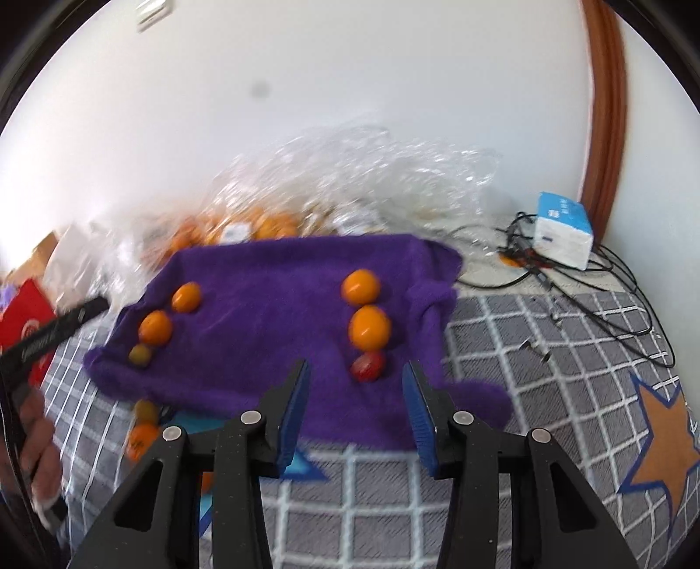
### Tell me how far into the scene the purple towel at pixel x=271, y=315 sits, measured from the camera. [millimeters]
Depth: 259 millimeters.

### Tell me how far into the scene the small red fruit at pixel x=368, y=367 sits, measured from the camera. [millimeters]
Depth: 189 millimeters.

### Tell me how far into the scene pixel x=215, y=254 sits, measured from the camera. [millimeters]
Depth: 315 millimeters.

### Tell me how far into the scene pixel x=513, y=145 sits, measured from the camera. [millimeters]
Depth: 340 millimeters.

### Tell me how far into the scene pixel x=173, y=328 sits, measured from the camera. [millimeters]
Depth: 251 millimeters.

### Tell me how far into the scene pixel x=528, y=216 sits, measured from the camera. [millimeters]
Depth: 377 millimeters.

